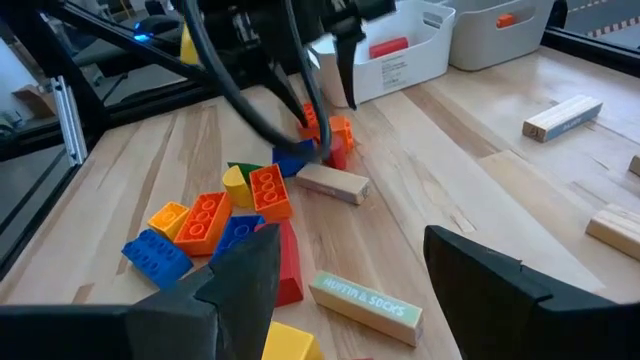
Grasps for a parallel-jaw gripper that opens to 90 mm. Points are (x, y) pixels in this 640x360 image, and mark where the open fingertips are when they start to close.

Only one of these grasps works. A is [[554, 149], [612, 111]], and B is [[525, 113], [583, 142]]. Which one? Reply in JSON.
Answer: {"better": "B", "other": "slips"}

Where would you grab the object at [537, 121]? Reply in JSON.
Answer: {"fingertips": [[535, 112], [590, 133]]}

